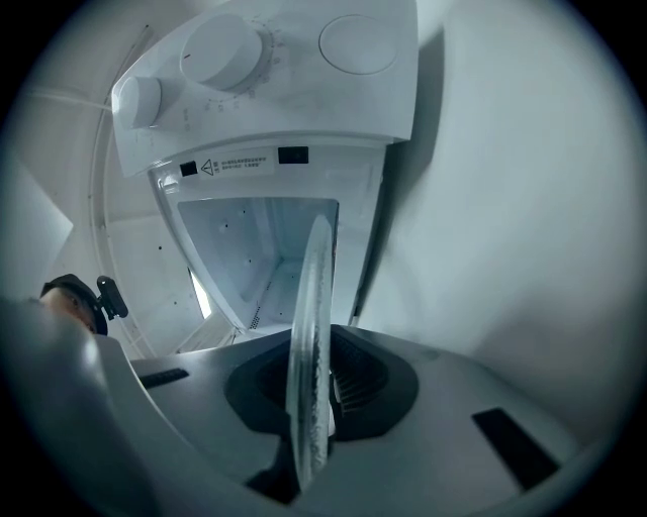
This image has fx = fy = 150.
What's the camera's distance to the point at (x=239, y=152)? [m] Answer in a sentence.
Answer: The distance between the lens and the point at (x=239, y=152) is 0.091 metres.
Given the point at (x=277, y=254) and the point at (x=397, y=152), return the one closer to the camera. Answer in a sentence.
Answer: Between the point at (x=277, y=254) and the point at (x=397, y=152), the one closer to the camera is the point at (x=397, y=152).
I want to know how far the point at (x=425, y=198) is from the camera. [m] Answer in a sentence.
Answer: The z-distance from the camera to the point at (x=425, y=198) is 0.075 metres.
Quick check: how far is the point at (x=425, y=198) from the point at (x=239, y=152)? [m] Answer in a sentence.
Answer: The actual distance between the point at (x=425, y=198) and the point at (x=239, y=152) is close to 0.129 metres.
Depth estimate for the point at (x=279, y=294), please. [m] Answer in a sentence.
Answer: Relative to the camera, the point at (x=279, y=294) sits at a depth of 0.385 metres.
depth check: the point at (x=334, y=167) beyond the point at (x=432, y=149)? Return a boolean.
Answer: True
